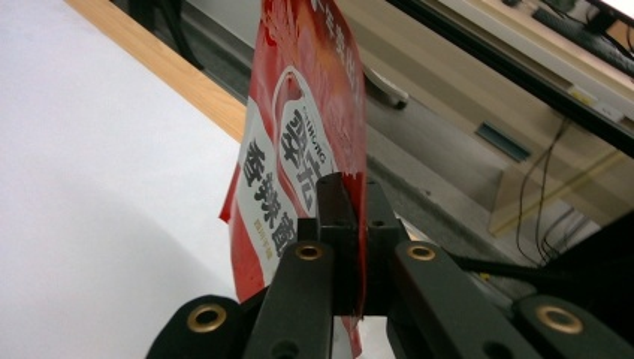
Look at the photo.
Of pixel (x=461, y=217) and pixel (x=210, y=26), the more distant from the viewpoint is pixel (x=210, y=26).
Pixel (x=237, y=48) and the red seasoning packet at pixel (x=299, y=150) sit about 67 inches from each other.
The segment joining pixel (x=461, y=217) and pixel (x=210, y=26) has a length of 61 inches.
